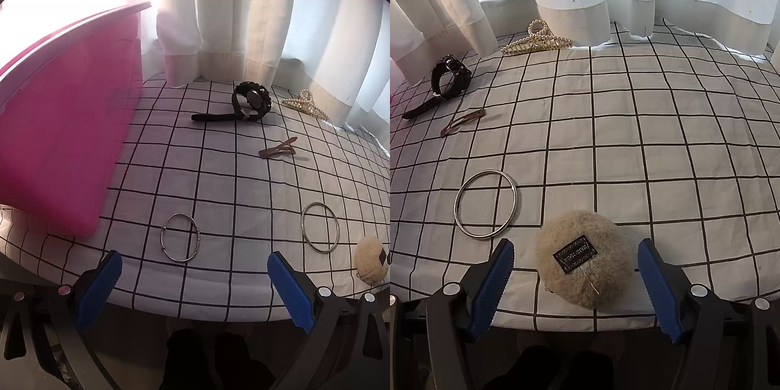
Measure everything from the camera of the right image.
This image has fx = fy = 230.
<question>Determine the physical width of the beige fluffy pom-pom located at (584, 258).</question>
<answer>About 6.2 cm</answer>
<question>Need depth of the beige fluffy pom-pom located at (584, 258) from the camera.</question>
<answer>About 14.2 cm</answer>
